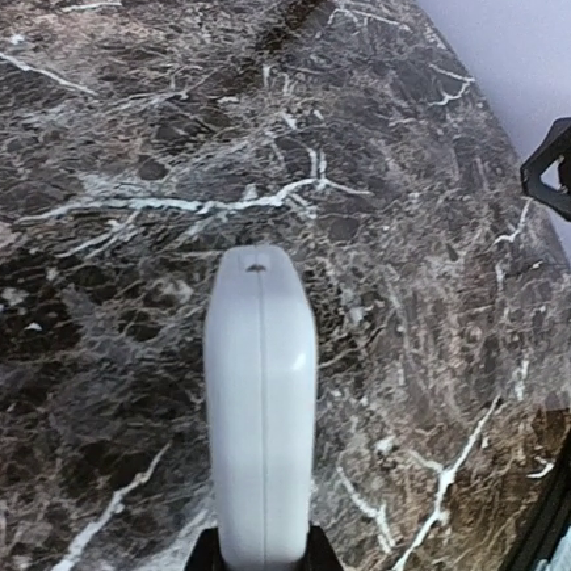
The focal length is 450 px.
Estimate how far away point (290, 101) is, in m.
0.294
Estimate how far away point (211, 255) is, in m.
0.229
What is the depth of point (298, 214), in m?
0.267
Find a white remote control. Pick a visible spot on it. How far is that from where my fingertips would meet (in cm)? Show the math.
Where the fingertips would meet: at (263, 545), depth ≈ 9.2 cm
White remote control: at (259, 322), depth ≈ 6.2 cm
Ahead = object depth − fingertip depth = 6.2 − 9.2 = -3.0 cm
Right of the fingertips ≈ -0.2 cm
Down from the fingertips ≈ -5.2 cm
Distance = √(ahead² + right² + down²) = √((-3.0)² + (-0.2)² + (-5.2)²) = 6.0 cm
